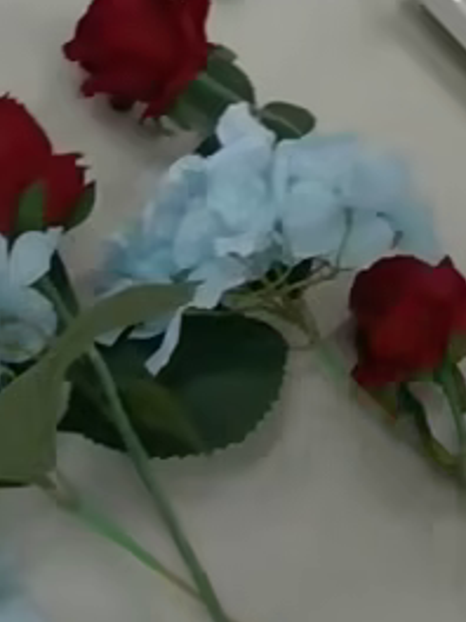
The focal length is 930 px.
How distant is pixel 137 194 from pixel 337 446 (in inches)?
6.65

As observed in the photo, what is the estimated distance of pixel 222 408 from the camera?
0.425m

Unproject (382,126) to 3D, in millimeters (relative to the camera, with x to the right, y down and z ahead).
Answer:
(102, -126, 621)

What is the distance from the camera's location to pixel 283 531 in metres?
0.440

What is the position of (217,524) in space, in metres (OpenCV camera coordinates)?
(-0.006, 0.098, 0.427)

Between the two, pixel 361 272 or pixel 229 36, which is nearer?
pixel 361 272

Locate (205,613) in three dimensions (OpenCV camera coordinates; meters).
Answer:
(-0.011, 0.132, 0.404)

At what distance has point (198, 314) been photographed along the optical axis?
44.4cm

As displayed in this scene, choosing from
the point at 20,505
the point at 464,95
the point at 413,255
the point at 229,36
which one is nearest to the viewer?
the point at 20,505

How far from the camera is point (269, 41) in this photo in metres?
0.604

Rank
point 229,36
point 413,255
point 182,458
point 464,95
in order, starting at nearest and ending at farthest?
1. point 182,458
2. point 413,255
3. point 229,36
4. point 464,95

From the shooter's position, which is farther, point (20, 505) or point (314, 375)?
point (314, 375)

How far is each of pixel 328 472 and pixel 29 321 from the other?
0.190 m

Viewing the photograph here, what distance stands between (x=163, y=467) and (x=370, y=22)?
397 millimetres

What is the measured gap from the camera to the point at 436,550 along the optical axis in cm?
47.8

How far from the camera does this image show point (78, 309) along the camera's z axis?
0.436 m

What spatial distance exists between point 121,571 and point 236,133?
0.202m

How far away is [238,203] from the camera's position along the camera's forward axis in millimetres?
404

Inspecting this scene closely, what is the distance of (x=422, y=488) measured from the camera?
0.493 meters

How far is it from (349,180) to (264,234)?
0.047 meters

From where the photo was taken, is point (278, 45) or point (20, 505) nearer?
point (20, 505)

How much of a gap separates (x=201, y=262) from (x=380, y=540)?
0.173 metres

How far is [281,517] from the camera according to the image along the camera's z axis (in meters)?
0.443
